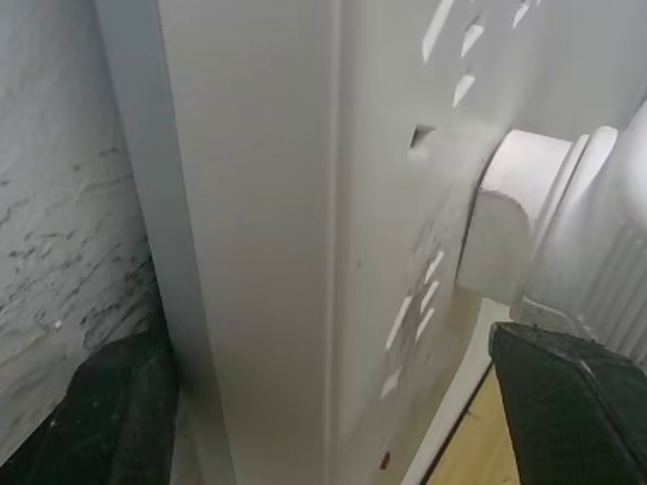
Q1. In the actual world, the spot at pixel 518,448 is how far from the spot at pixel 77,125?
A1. 0.069 meters.

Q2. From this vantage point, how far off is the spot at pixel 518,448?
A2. 0.090 meters.

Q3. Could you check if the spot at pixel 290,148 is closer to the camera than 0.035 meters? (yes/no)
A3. No.

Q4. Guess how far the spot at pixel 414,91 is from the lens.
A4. 0.074 meters.

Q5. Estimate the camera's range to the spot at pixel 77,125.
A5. 0.074 meters.

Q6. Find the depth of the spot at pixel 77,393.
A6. 0.072 meters.

